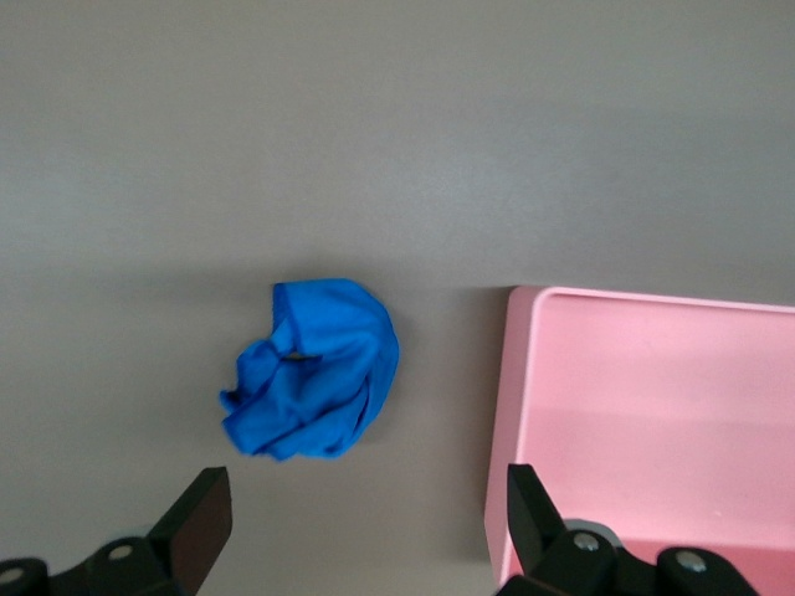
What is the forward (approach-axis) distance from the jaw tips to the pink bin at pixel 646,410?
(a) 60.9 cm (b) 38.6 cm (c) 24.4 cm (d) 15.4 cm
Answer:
c
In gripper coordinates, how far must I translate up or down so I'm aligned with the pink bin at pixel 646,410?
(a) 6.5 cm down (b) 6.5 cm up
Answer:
a
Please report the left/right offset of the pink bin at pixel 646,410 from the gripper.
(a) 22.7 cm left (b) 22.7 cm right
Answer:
b
